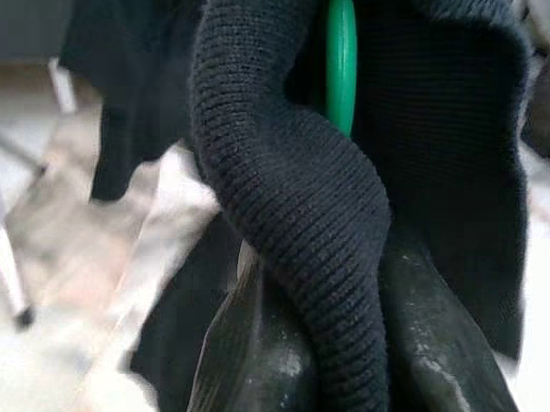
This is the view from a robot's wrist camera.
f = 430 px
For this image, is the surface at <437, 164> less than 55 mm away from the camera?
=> No.
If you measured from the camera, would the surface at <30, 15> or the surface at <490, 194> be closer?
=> The surface at <490, 194>.
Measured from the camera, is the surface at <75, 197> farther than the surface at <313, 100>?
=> Yes.
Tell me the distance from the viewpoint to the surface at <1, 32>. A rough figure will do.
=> 934 mm.
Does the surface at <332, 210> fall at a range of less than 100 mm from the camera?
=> Yes.
